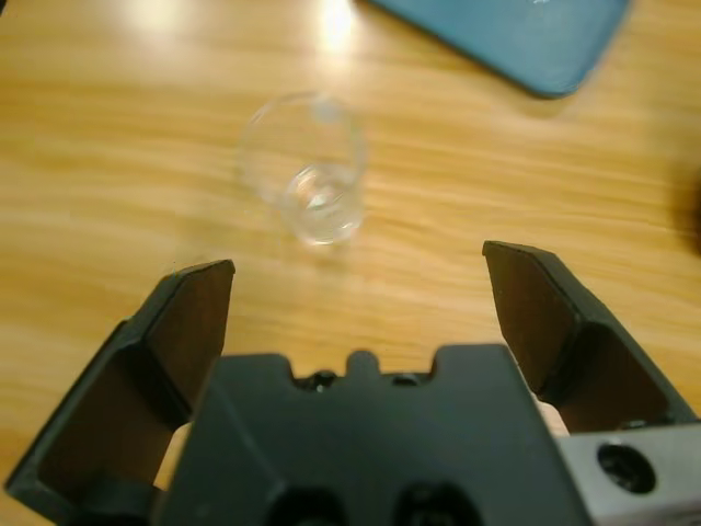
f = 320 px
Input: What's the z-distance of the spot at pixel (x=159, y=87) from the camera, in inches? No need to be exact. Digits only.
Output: 11
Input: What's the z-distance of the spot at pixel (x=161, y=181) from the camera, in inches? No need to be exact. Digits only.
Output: 11
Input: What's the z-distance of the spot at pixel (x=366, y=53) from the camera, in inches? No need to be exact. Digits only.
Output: 11
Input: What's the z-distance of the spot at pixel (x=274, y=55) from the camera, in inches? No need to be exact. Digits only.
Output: 11
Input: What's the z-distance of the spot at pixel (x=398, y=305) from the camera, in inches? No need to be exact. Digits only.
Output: 10
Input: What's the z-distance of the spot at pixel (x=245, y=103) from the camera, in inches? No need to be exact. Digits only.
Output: 11
